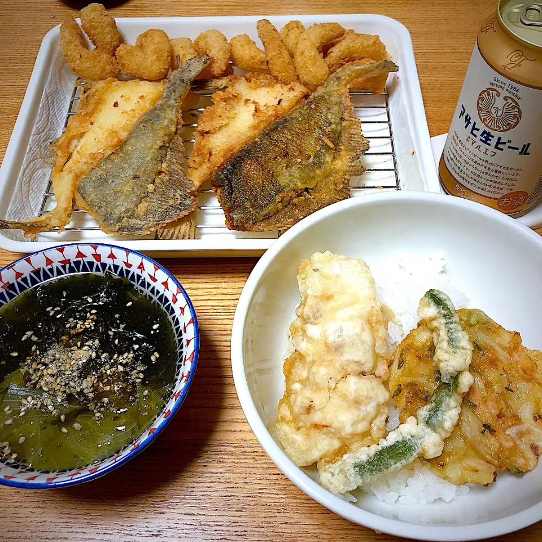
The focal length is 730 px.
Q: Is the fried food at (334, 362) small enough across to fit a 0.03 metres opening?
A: no
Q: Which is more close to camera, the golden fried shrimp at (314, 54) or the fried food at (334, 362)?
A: the fried food
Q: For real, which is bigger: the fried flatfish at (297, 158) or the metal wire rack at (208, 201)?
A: the metal wire rack
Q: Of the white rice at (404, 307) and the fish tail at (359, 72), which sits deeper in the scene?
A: the fish tail
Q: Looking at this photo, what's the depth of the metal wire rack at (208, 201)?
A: 0.548 metres
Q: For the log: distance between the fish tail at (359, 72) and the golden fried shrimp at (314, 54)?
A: 0.040 metres
